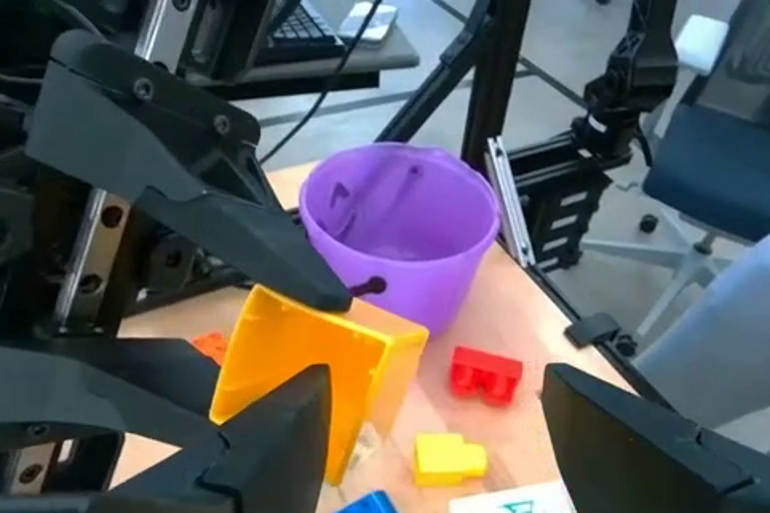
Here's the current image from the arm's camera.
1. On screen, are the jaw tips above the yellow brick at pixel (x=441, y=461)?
Yes.
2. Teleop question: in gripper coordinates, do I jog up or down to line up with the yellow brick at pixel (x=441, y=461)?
It's down.
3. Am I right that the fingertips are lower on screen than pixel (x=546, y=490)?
No.
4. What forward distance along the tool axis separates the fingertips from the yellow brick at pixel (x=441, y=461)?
Still 236 millimetres.
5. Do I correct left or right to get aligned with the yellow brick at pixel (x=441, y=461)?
Easy: right.
